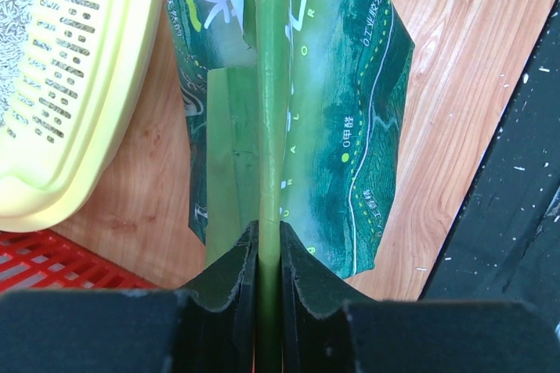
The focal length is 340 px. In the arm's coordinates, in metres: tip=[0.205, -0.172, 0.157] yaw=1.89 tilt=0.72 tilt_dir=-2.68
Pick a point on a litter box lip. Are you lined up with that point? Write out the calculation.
Litter box lip: pixel (5, 205)
Where the gripper would land, going straight down: (290, 178)
Error right in the picture ~ -0.175 m
Error up in the picture ~ -0.007 m
Picture right, in the arm's axes = (cos(yaw), sin(yaw)) = (cos(1.89), sin(1.89)) = (-0.314, 0.949)
Picture up, in the arm's axes = (-sin(yaw), cos(yaw)) = (-0.949, -0.314)
Move = error right * picture right + error up * picture up = -0.175 * (-0.314, 0.949) + (-0.007) * (-0.949, -0.314) = (0.062, -0.164) m
New position = tip + move = (0.205, -0.172) + (0.062, -0.164) = (0.267, -0.336) m
Distance to move = sqrt(0.062**2 + (-0.164)**2) = 0.175 m
Lined up (within 0.02 m)? 0.175 >= 0.02, so no
